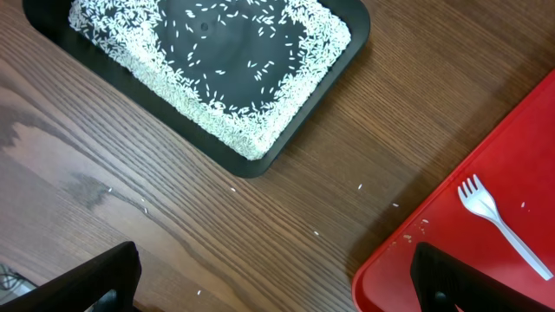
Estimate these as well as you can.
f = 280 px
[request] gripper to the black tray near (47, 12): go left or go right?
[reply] left
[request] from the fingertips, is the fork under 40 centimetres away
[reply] yes
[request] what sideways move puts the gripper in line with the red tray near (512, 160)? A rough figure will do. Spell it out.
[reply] right twenty-four centimetres
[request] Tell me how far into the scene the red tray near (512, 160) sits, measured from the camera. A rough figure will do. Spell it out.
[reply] twenty-eight centimetres
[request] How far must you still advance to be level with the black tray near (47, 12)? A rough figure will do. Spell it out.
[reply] twenty-three centimetres
